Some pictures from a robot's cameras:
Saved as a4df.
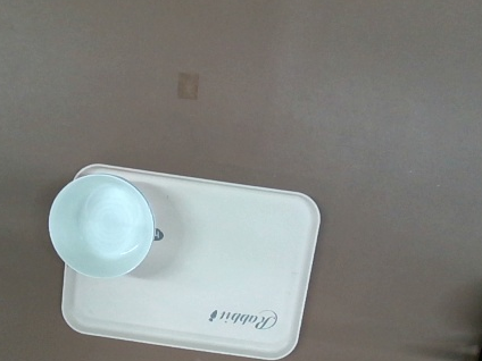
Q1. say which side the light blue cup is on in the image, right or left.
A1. left

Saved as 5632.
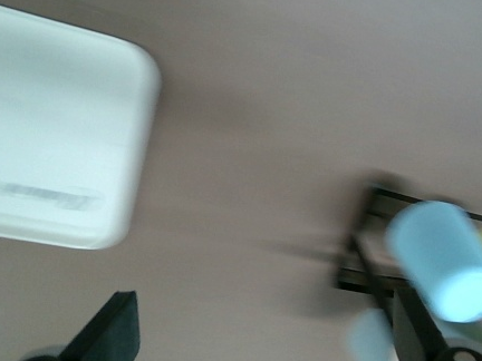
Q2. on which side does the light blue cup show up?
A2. right

